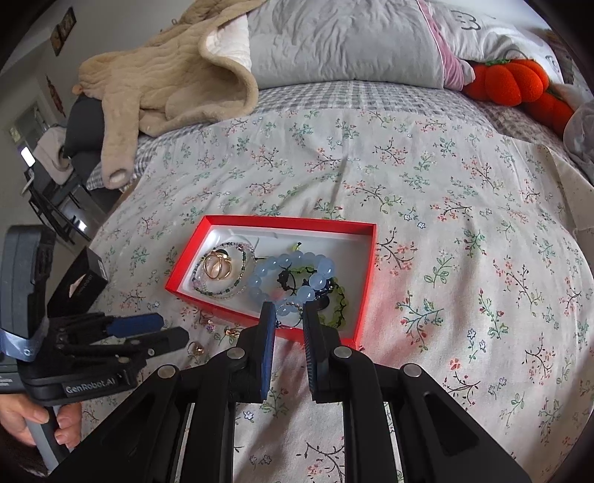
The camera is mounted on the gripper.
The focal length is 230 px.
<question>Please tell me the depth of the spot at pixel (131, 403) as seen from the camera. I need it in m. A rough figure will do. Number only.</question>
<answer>0.05</answer>
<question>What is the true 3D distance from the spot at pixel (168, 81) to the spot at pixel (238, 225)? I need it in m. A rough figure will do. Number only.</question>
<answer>0.90</answer>
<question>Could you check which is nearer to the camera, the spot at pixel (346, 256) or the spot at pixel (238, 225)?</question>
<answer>spot at pixel (346, 256)</answer>
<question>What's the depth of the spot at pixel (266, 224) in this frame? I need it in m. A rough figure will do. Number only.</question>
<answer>0.22</answer>
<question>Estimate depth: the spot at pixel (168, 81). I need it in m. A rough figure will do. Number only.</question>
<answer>0.64</answer>
